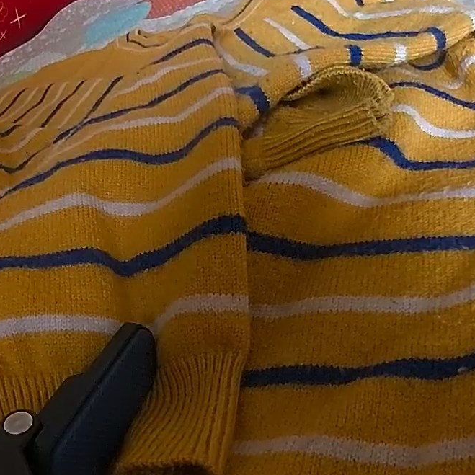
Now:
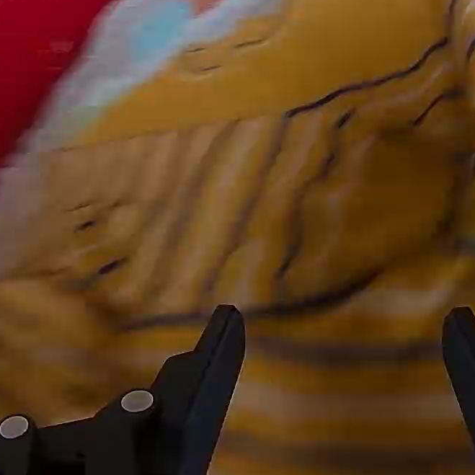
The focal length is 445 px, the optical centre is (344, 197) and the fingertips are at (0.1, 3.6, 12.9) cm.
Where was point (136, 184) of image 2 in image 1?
[56, 111]
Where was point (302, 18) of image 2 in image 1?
[257, 14]
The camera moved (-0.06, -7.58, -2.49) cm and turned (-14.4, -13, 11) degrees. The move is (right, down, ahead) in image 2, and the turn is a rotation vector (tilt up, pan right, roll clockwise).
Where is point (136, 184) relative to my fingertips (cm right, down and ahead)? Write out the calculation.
In image 1: (56, 111)
Lens distortion: significant, but it mostly cancels in the depth
Without the rotation = (56, 111) rotated by (14.4, 13, -11) degrees = (149, 51)
Shift in y = 51 − 184 = -133 px
Pixels from centre = 51 − 197 = -146 px
Depth = (focal length × move down − pixels from centre × move ahead) / shift = (445 × (-7.58) − (-146) × (-2.49)) / (-133) = (-3373.1 − 363.54) / (-133) = -3736.64 / (-133) = 28.1 cm
Right of the camera ≈ -14.3 cm
Down from the camera ≈ -0.9 cm
Offset = (right, down, depth) − fingertips = (-14.3, -0.9, 28.1) − (0.1, 3.6, 12.9) = (-14.4, -4.5, 15.2) cm
Would the fingertips close on that exact spot? no
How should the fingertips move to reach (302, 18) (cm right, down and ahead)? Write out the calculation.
In image 1: (257, 14)
Lens distortion: significant, but it mostly cancels in the depth
Without the rotation = (257, 14) rotated by (14.4, 13, -11) degrees = (305, -113)
Shift in y = -113 − 18 = -131 px
Pixels from centre = -113 − 197 = -310 px
Depth = (focal length × move down − pixels from centre × move ahead) / shift = (445 × (-7.58) − (-310) × (-2.49)) / (-131) = (-3373.1 − 771.9) / (-131) = -4145 / (-131) = 31.6 cm
Right of the camera ≈ -3.2 cm
Down from the camera ≈ -13.6 cm
Offset = (right, down, depth) − fingertips = (-3.2, -13.6, 31.6) − (0.1, 3.6, 12.9) = (-3.3, -17.2, 18.7) cm
Would the fingertips close on that exact spot? no
